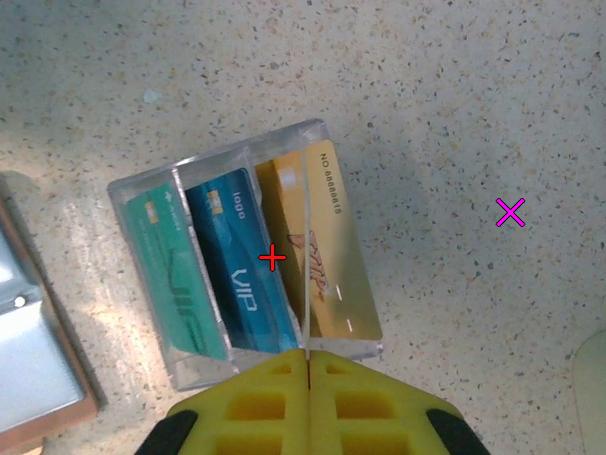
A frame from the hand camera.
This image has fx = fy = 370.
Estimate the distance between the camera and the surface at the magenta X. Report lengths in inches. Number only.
8.6
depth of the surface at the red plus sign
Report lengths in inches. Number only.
6.3
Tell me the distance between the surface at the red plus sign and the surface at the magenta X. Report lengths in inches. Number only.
5.9
